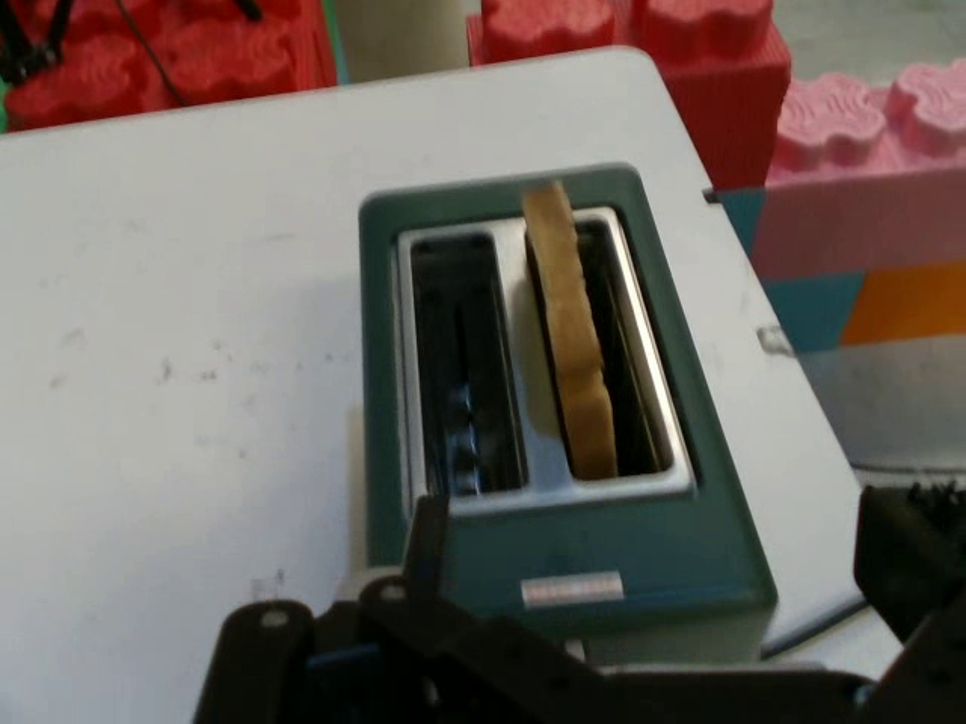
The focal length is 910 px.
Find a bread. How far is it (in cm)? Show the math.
Position in the image: (571, 340)
Edges: (548, 336), (594, 327)
Size in pixels = √((594 − 548)² + (336 − 327)²) = 47 px
Physical size ≈ 1.5 cm
Distance from the camera = focal length × physical size / size in pixels = 910 × 1.5 / 47 = 29.0 cm
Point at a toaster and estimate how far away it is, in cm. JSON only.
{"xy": [725, 558], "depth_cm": 28.4}
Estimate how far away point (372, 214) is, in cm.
40.0
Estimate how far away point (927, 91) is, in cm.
102.6
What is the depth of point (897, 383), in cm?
121.8
